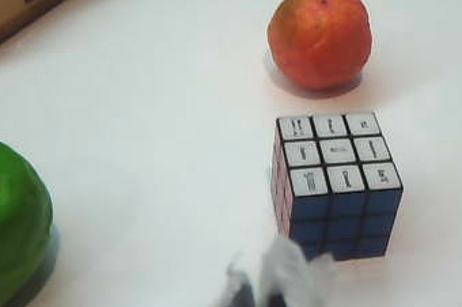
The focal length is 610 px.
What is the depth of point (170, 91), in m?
0.430
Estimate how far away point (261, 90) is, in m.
0.442
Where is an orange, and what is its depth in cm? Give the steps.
Position in the image: (320, 33)
Opposite edges: (270, 51), (368, 23)
Span in the image = √((368 − 270)² + (51 − 23)²) = 102 px
Real span ≈ 7.1 cm
Distance = focal length × real span ÷ span in the image = 610 × 7.1 ÷ 102 = 42.5 cm
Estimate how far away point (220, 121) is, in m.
0.413
